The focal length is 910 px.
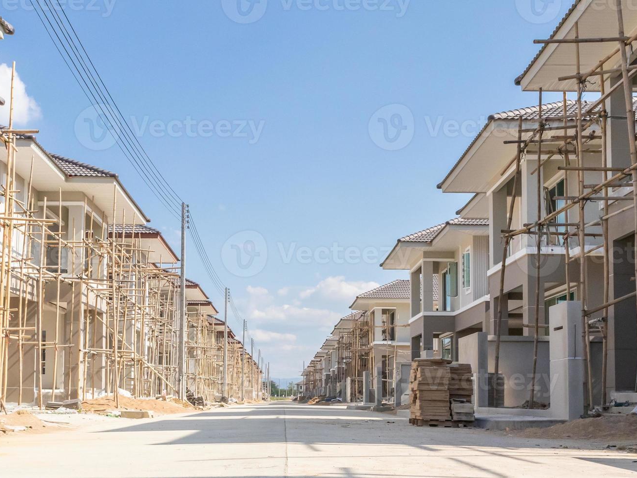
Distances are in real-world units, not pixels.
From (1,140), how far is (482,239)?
18.6m

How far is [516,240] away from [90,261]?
45.9 feet

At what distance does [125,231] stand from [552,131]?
19625mm

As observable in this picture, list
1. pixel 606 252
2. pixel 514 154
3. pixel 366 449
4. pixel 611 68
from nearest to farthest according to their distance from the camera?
pixel 366 449 < pixel 606 252 < pixel 611 68 < pixel 514 154

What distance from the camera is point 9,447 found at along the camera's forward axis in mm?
12711

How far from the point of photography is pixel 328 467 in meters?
9.03

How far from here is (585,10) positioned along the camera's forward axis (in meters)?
18.3

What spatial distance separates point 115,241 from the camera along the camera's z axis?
112ft

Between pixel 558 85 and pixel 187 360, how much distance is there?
4768cm

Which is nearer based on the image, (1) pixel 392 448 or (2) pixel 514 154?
(1) pixel 392 448

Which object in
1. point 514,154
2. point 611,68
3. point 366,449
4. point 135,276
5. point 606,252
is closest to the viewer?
point 366,449

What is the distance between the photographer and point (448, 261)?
3870cm

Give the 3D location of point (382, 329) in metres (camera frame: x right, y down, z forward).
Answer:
(4.01, 5.74, 57.97)

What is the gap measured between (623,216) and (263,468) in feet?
39.1

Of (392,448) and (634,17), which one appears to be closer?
(392,448)

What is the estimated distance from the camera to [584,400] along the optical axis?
17.8m

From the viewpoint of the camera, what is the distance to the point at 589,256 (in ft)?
73.0

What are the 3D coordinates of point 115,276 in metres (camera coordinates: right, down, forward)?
(-7.62, 1.42, 34.09)

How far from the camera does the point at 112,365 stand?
114 feet

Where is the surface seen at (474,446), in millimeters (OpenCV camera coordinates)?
(2178, 2896, 12907)

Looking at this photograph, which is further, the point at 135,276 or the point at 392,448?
the point at 135,276

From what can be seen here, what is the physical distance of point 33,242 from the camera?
28.6m

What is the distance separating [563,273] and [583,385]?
26.3ft
